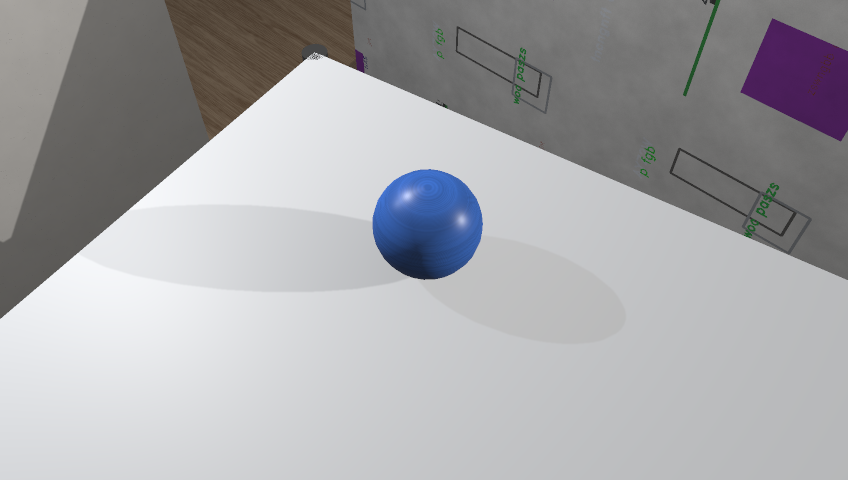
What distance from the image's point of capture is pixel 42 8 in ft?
3.24

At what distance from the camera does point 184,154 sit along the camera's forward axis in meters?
1.32

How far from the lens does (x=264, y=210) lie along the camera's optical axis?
296 millimetres

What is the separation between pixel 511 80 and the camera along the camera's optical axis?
92.6cm

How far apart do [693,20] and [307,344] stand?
58.4 cm

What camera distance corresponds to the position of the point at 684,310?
265 mm

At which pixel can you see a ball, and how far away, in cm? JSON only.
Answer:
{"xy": [427, 224], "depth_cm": 24.5}

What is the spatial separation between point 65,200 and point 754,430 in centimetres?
117.8

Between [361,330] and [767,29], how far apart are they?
554 mm

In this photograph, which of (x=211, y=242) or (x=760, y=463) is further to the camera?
(x=211, y=242)

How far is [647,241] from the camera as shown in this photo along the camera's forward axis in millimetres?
285

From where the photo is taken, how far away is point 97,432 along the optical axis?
23.7 cm

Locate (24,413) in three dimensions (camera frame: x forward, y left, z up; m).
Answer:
(0.241, 0.132, -0.057)

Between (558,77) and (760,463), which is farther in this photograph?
(558,77)

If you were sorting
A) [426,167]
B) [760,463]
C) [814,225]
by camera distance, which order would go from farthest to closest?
1. [814,225]
2. [426,167]
3. [760,463]

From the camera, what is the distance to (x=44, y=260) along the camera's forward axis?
122.0 cm

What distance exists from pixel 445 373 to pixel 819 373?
0.13 metres

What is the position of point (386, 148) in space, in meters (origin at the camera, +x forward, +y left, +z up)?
(0.317, 0.016, 0.040)
